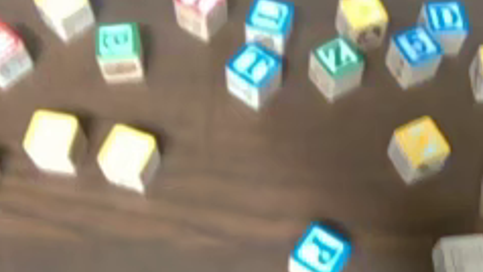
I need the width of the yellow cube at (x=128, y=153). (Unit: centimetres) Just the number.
4
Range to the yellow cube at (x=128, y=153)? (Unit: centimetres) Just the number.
44
